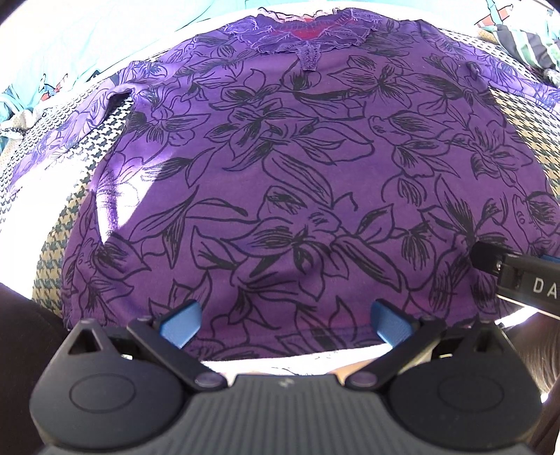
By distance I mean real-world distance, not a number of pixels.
Euclidean distance pixel <433, 97> to pixel <409, 294>: 22.6 cm
camera depth of pixel <62, 202>: 23.5 cm
pixel <409, 294> or pixel <433, 97> nearer camera: pixel <409, 294>
